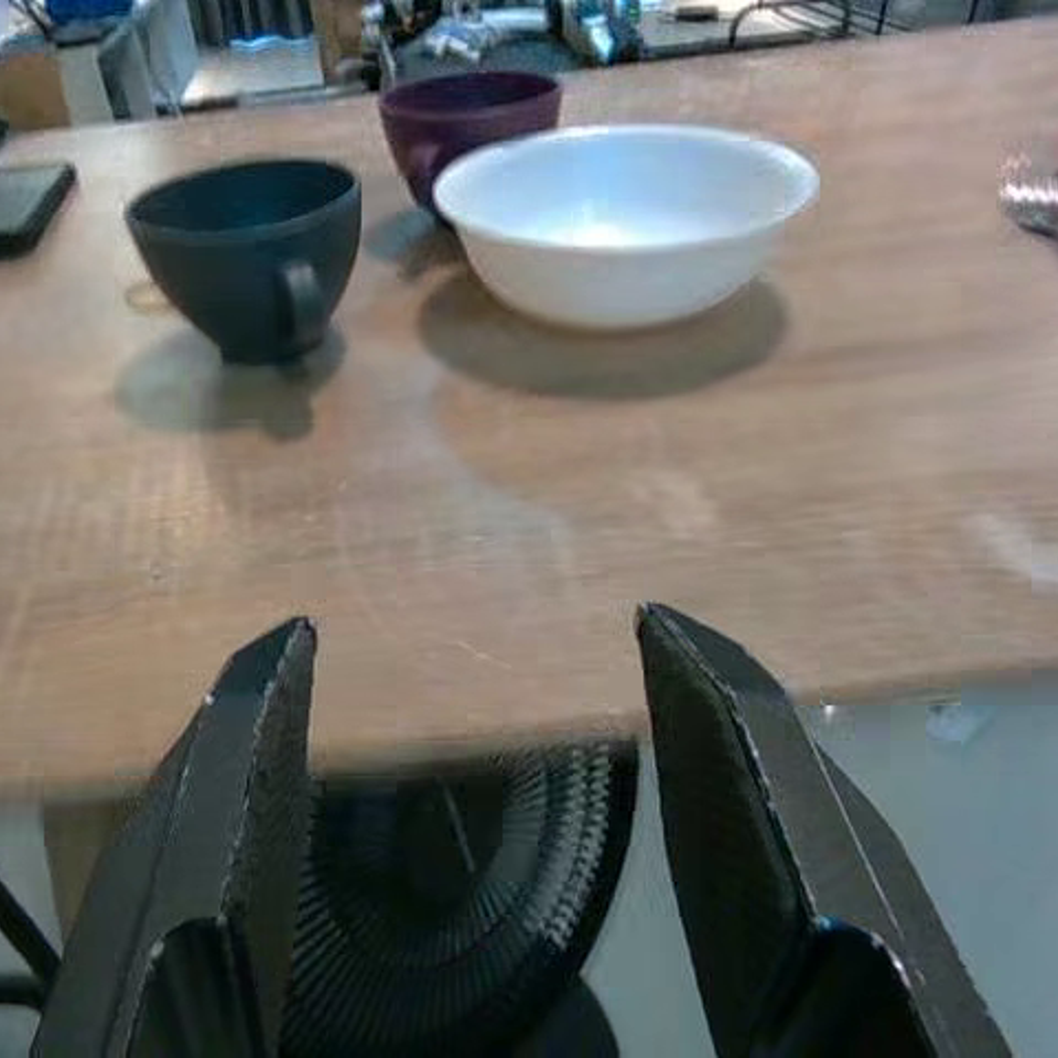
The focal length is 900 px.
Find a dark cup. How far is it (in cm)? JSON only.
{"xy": [256, 307], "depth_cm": 34.6}
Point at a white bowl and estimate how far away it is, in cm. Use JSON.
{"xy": [620, 225], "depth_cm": 43.2}
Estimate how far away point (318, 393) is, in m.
0.368
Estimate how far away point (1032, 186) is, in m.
0.471
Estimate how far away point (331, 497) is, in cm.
31.1
